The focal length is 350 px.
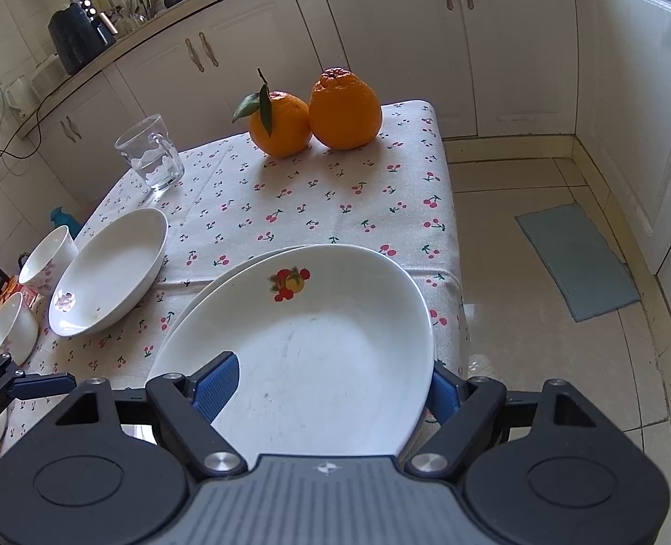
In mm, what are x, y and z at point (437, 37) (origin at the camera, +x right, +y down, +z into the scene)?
(305, -694, 837)

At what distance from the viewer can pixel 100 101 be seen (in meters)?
1.10

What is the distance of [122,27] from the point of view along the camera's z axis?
1015 millimetres

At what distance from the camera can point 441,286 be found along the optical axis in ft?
0.76

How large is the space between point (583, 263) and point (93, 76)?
5.962ft

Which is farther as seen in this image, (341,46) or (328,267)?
(341,46)

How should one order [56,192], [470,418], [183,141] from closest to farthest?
1. [470,418]
2. [183,141]
3. [56,192]

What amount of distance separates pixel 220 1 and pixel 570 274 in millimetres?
1278

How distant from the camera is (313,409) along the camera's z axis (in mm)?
158

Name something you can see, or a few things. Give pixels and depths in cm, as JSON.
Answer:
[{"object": "top plate", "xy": [320, 332], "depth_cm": 18.7}, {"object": "mat", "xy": [580, 261], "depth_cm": 77.9}]

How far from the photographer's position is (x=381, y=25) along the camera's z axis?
843 millimetres

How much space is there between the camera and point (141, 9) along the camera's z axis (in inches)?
43.06

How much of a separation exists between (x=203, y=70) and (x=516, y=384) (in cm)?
130.9

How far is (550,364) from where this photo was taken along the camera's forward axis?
657 millimetres

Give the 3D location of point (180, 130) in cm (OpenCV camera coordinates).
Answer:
(-60.8, -56.5, 121.7)

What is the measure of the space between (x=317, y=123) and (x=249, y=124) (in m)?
0.08

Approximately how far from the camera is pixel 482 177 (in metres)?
1.08

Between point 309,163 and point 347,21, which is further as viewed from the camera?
point 347,21
